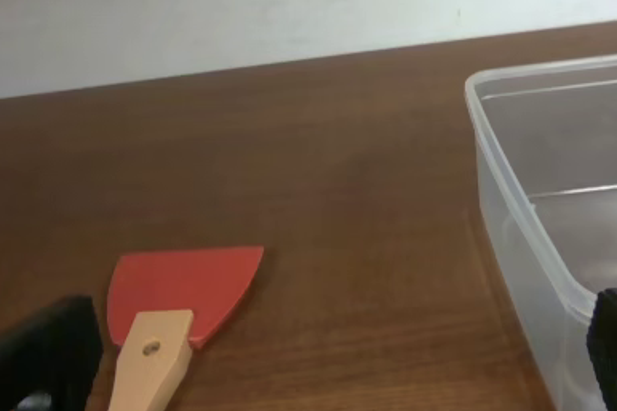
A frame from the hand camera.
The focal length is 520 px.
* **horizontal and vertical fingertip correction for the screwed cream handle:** 4.0 inches left / 6.0 inches down.
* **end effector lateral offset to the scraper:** 4.0 inches left.
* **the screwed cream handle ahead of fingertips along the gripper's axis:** 4.7 inches.
